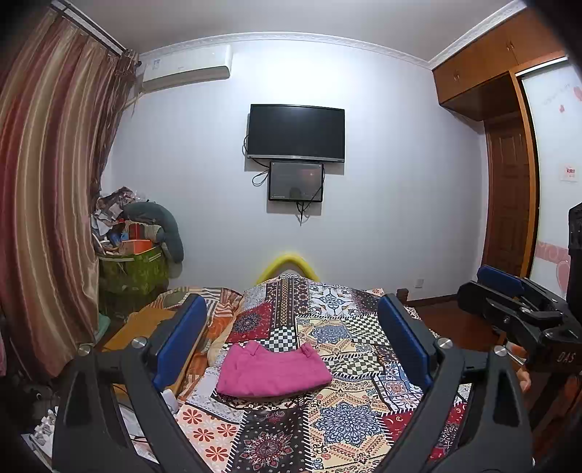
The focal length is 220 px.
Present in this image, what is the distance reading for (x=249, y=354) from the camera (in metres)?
0.502

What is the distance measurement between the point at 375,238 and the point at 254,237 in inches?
39.05

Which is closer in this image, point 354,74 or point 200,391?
point 200,391

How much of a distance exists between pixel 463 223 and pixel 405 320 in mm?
2410

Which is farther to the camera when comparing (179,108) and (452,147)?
(452,147)

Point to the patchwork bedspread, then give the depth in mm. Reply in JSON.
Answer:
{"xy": [338, 411], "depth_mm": 337}

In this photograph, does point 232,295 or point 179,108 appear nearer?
point 232,295

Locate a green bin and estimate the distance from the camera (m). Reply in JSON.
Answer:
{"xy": [135, 269], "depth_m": 1.236}

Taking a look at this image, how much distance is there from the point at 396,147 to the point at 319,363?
178.1 centimetres

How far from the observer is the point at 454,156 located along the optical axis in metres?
1.689

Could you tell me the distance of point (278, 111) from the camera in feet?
4.922

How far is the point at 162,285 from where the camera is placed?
5.030 ft

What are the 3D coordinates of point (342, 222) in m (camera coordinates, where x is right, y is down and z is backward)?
(0.395, -0.094, -1.738)

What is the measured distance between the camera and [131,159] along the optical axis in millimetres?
1539

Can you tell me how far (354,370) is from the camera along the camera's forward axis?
0.493m

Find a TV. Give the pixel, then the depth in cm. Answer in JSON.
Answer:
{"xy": [295, 133], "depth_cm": 153.4}

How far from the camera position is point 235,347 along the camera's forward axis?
526 millimetres

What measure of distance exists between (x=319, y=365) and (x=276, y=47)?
2193 millimetres

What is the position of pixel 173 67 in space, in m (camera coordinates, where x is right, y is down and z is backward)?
(-1.017, -1.426, -1.311)

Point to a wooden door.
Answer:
(509,197)

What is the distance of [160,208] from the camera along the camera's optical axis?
150.2 cm
